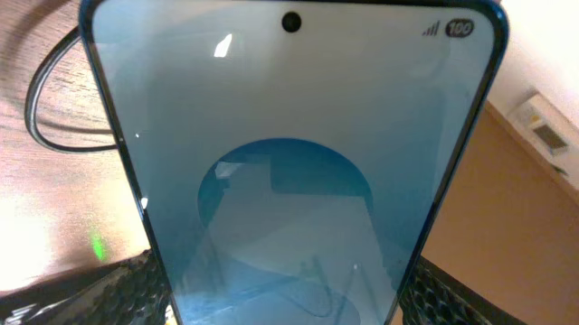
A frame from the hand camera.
The spot at pixel x=453, y=162 sits sixty-five millimetres from the camera.
The distance from the camera to the spot at pixel x=274, y=273 comes out to eighty-nine millimetres.
The spot at pixel x=274, y=273 lies at a distance from the spot at pixel x=340, y=47 of about sixty-six millimetres.
Along the camera's viewing axis, the spot at pixel x=358, y=133 is sixty-three millimetres out.
In camera coordinates, the spot at pixel x=204, y=108 has a depth of sixty-one millimetres.
The camera depth at the spot at pixel x=120, y=303 is sixty-nine millimetres.
